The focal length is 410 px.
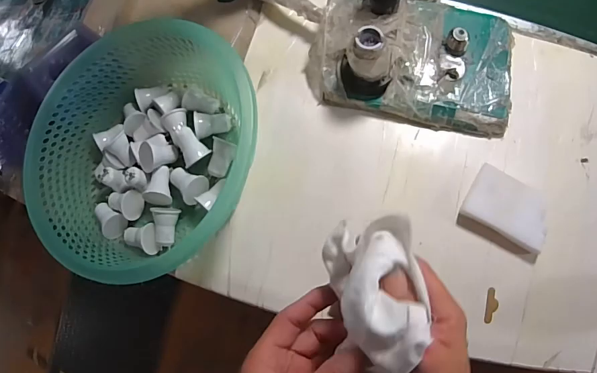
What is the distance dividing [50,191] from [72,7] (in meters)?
0.39

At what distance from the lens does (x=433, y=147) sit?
0.43m

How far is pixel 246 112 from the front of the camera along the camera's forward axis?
36.4 cm

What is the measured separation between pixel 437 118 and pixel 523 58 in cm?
15.6

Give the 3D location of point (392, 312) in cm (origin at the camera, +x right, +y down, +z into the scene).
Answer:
(5.5, 7.6, 23.4)

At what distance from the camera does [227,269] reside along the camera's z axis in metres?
0.43

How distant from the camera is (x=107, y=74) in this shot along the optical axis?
0.46 m

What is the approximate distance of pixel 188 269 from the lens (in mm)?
443

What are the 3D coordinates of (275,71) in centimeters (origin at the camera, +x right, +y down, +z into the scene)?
(-2.8, -13.8, 48.5)

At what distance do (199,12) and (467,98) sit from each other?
14.67 inches

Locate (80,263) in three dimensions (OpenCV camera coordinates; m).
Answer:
(-0.212, 0.079, 0.360)

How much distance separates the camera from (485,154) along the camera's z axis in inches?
16.72

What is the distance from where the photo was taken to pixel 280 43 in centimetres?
49.6

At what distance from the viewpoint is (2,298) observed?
4.229ft

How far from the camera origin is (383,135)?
0.45 metres
